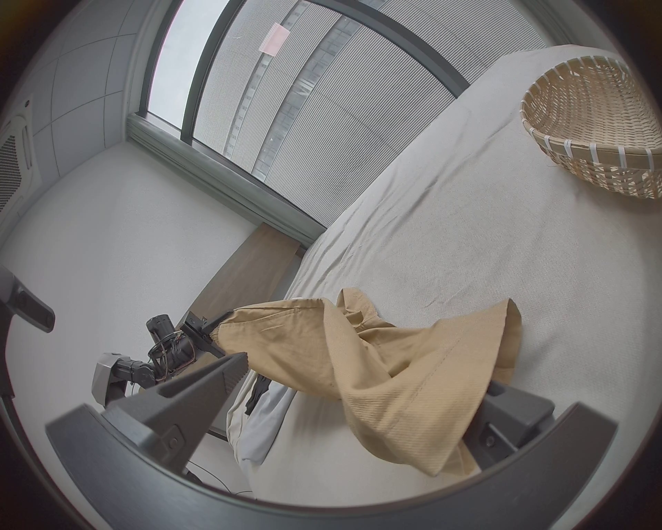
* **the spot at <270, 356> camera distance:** 23 centimeters
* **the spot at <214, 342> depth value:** 28 centimeters
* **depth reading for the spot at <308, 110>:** 96 centimeters
